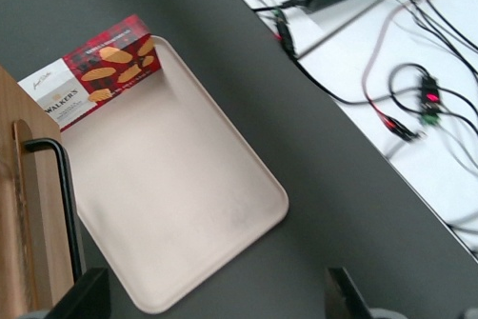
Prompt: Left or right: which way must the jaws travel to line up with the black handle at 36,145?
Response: left

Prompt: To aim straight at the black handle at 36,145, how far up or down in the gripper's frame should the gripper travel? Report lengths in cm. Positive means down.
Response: -3.9

